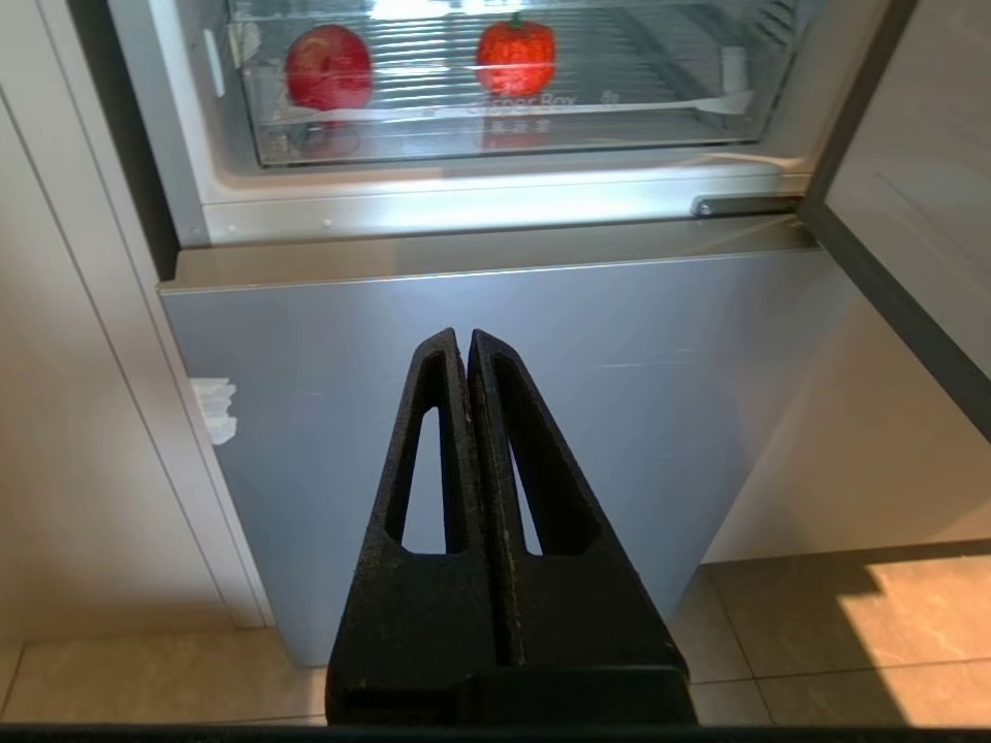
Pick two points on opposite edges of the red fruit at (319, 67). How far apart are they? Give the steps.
True size ≈ 7.1 cm
Opposite edges: (286, 69), (370, 65)
Apparent size = sqrt((370 - 286)^2 + (69 - 65)^2) = 84 px
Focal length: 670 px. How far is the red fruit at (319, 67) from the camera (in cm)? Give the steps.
Depth = focal length * true size / apparent size = 670 * 7.1 / 84 = 56.6 cm
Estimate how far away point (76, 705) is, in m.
1.030
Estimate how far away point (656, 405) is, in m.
0.661
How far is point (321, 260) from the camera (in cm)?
55.1
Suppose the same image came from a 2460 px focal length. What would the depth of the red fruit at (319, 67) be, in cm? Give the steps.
Depth = focal length * true size / apparent size = 2460 * 7.1 / 84 = 207.9 cm
